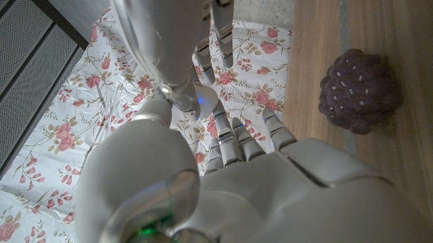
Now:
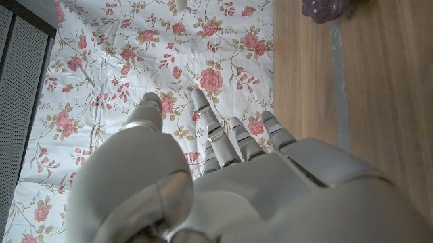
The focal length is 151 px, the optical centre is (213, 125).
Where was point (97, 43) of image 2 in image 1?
[119, 68]
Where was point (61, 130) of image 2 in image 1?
[58, 142]
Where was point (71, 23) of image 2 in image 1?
[101, 45]
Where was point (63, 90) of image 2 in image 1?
[73, 103]
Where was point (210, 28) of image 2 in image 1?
[225, 77]
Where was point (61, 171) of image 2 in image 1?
[44, 186]
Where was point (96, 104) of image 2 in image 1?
[101, 124]
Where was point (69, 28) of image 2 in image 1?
[98, 49]
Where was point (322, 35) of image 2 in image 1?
[335, 128]
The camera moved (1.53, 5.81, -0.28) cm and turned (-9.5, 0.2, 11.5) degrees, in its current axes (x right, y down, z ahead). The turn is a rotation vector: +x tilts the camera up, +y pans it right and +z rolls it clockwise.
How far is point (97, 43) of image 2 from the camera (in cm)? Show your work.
In image 1: (119, 68)
Lens distortion: small, but non-square pixels can throw off triangulation
Estimated depth ≈ 56.8 cm
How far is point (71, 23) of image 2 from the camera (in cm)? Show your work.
In image 1: (101, 45)
Lens distortion: small, but non-square pixels can throw off triangulation
Estimated depth ≈ 61.6 cm
